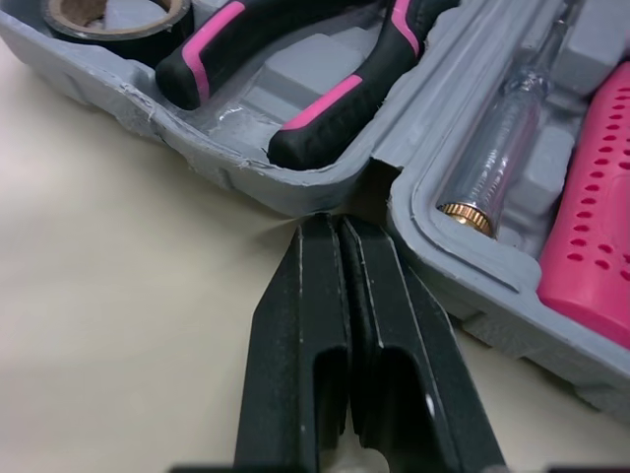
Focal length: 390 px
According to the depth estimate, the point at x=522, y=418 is 8.2 cm from the camera.
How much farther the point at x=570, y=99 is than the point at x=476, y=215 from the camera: 3.5 cm.
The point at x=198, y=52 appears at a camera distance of 9.6 cm.
